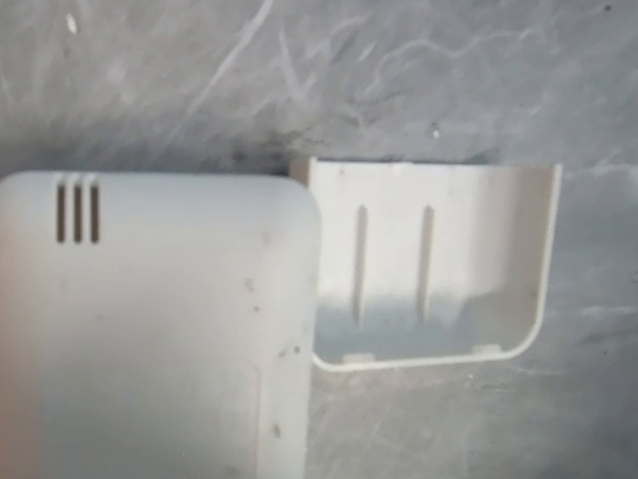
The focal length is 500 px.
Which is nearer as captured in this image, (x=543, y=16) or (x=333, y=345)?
(x=333, y=345)

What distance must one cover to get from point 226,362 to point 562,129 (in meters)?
0.099

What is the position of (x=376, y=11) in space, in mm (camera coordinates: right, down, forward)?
(9, -42, 113)

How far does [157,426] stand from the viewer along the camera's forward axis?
0.074m

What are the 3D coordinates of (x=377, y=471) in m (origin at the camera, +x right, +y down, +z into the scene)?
(0.012, 0.050, 0.123)

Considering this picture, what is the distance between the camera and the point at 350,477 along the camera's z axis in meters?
0.119

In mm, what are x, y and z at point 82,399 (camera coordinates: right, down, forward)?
(-35, 23, 68)

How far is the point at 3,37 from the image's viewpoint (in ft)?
0.247

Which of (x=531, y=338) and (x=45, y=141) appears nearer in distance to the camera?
(x=45, y=141)

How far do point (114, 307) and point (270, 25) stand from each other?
0.060m

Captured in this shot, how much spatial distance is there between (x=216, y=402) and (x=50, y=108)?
0.055 m

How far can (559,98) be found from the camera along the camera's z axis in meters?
0.138

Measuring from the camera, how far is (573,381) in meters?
0.151

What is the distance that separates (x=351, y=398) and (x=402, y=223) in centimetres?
3.7

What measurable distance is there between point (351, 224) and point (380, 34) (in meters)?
0.036

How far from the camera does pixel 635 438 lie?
0.164 m

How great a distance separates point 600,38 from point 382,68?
0.183ft

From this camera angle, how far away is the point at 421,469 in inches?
5.10

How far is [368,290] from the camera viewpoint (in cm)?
11.6

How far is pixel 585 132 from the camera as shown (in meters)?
0.143

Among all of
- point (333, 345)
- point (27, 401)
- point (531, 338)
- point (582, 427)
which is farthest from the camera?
point (582, 427)

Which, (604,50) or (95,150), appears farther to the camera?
(604,50)

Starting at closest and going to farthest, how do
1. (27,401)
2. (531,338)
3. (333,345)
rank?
(27,401) → (333,345) → (531,338)
